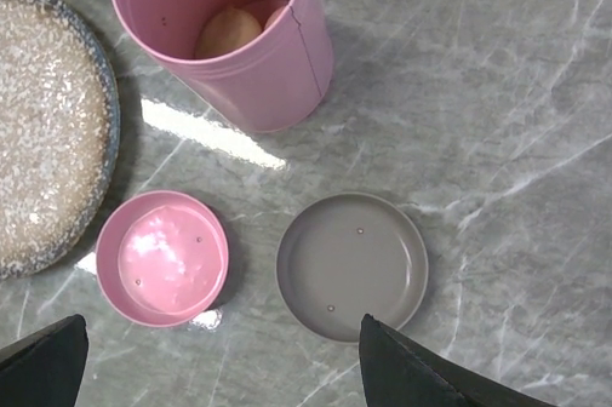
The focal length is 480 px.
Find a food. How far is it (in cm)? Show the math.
Pixel: (232, 28)
Edge pixels: (195, 50), (254, 15)
Size in pixels = sqrt((254 - 195)^2 + (50 - 15)^2) = 69 px
True size ≈ 5.1 cm
Depth = focal length * true size / size in pixels = 480 * 5.1 / 69 = 35.5 cm
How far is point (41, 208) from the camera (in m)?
0.441
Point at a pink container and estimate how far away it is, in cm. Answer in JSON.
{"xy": [272, 82], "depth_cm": 28.5}
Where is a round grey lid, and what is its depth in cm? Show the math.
Pixel: (353, 253)
Edge pixels: (280, 290), (422, 243)
Size in pixels = sqrt((422 - 280)^2 + (290 - 243)^2) = 150 px
True size ≈ 11.0 cm
Depth = focal length * true size / size in pixels = 480 * 11.0 / 150 = 35.2 cm
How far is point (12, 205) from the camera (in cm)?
45.0
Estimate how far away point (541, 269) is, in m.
0.342
